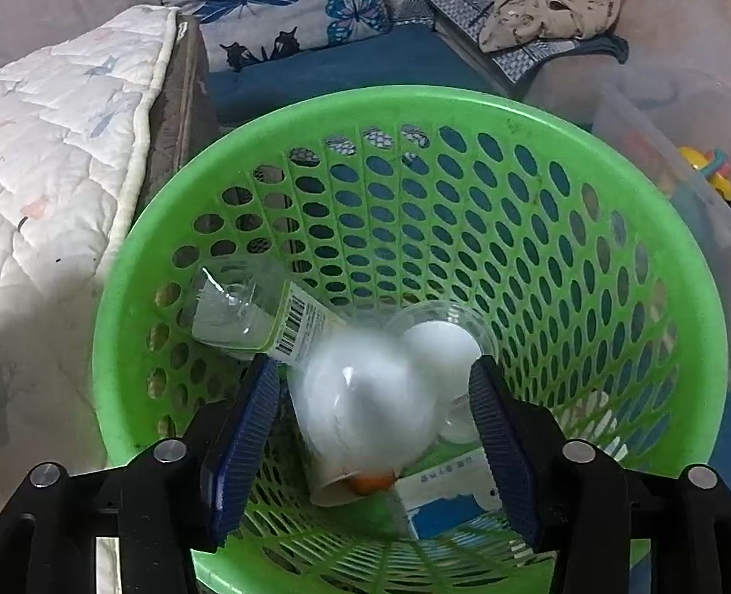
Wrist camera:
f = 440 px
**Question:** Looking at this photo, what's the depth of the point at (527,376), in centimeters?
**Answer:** 33.2 centimeters

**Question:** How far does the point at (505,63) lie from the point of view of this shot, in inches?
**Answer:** 29.5 inches

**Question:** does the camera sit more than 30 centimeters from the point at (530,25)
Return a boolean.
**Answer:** True

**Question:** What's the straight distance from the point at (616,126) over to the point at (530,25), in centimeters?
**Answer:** 35.5 centimeters

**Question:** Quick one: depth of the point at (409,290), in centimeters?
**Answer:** 36.7 centimeters

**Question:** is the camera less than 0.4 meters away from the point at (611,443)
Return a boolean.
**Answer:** True

